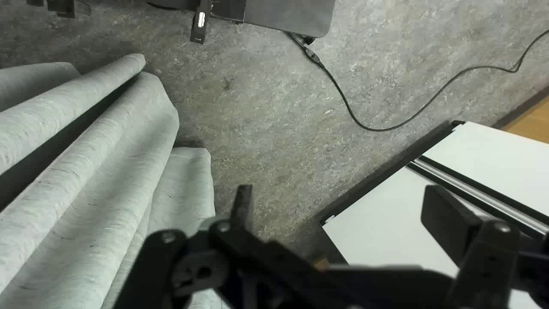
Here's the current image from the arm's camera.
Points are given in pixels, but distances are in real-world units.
- distance between point column 168, row 138 and point column 283, row 93: 48.9 cm
- dist point column 260, row 183 to point column 177, row 80: 49.1 cm
- 3D distance between point column 113, row 53 and point column 275, row 161: 65.3 cm
- point column 260, row 183 camera range: 124.7 cm
- range to point column 386, row 216: 119.8 cm
